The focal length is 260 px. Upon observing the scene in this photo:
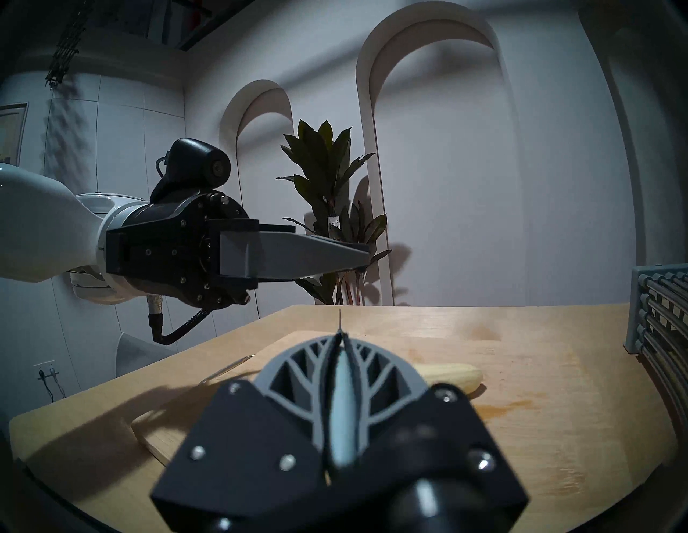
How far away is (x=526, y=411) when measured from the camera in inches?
6.25

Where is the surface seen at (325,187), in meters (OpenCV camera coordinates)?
(-0.084, -0.428, 1.411)

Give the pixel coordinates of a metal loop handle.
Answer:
[227, 366]

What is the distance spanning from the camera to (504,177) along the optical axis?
1320 millimetres

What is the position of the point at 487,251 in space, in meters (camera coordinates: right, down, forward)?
(0.828, -0.086, 1.418)

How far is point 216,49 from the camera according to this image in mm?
1991

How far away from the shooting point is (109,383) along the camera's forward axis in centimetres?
30.3

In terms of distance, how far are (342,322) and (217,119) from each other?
2.35m

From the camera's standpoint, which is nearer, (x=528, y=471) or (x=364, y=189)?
(x=528, y=471)

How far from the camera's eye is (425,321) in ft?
1.38

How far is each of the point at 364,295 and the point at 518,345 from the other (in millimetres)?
1365

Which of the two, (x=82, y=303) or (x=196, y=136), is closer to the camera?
(x=82, y=303)

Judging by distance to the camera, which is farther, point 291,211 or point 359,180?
point 291,211

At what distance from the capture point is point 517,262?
1.35 meters

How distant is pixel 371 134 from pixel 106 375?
249.3 cm

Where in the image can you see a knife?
(341,406)

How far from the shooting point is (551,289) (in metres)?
1.12

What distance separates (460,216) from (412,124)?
62.8 centimetres

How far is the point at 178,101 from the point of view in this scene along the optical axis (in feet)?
7.14
